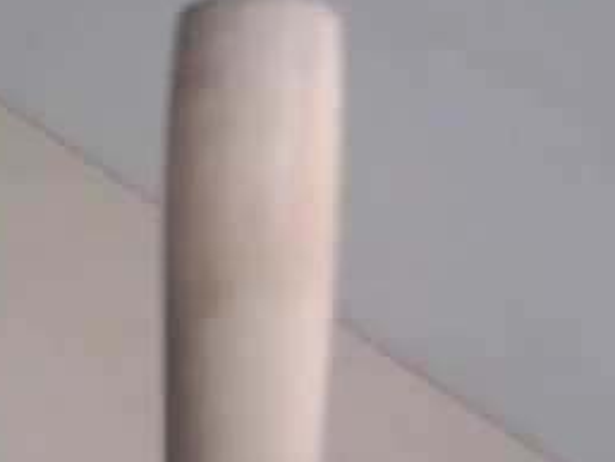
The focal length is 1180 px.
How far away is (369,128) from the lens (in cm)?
52.2

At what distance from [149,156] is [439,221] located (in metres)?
0.162

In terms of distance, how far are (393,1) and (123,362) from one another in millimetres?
190

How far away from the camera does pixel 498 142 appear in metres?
0.490

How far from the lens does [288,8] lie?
0.072m

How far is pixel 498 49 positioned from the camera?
1.558ft

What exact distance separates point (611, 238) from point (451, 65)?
0.094m

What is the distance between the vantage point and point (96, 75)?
0.597 m

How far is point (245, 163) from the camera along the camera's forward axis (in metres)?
0.071

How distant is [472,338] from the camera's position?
534 mm

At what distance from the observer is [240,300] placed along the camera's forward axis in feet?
0.238

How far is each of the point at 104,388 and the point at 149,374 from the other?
23mm

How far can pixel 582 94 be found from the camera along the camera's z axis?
0.464m

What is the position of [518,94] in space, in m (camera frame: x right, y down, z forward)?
(0.083, -0.053, 0.478)

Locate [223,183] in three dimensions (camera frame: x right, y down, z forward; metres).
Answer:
(-0.005, -0.003, 0.071)

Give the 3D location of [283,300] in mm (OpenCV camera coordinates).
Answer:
(-1, 4, 73)

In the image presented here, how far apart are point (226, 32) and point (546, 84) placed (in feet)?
1.353

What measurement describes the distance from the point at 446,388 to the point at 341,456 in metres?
0.076
